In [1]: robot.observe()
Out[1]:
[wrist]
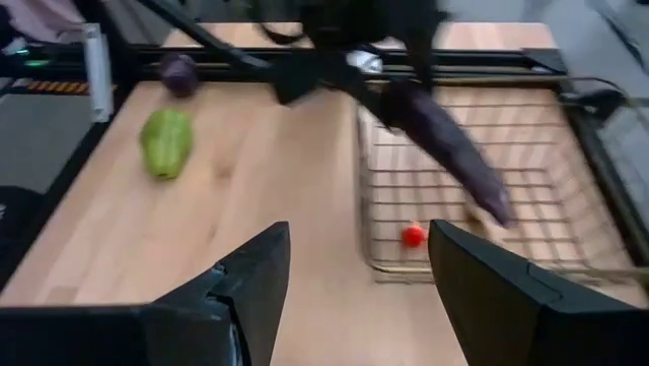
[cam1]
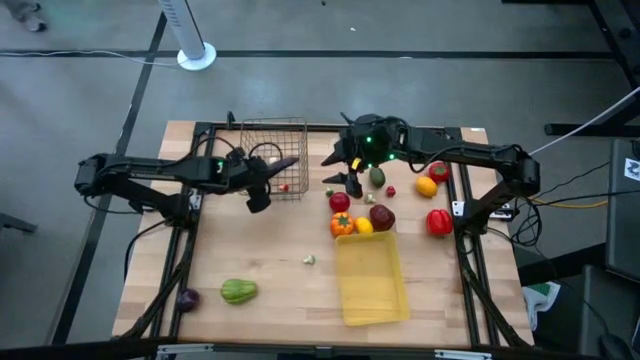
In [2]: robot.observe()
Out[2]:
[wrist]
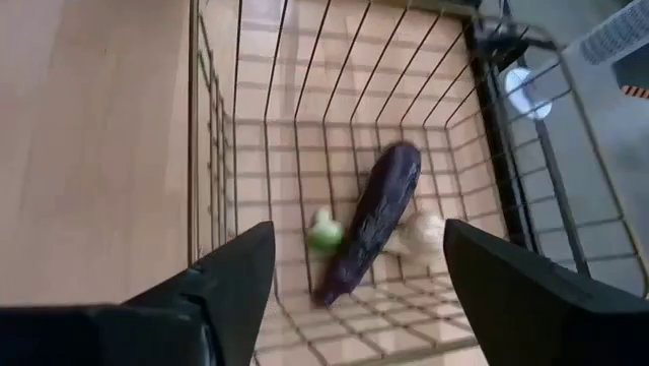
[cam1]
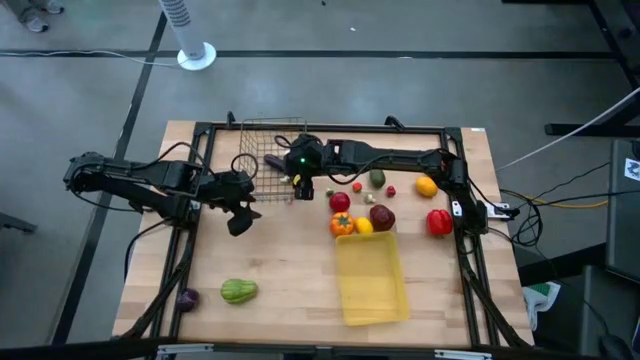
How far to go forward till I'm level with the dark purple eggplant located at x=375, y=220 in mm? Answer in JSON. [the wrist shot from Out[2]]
{"value_mm": 144}
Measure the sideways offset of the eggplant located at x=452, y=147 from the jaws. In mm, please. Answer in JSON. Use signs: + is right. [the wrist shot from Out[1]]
{"right_mm": 92}
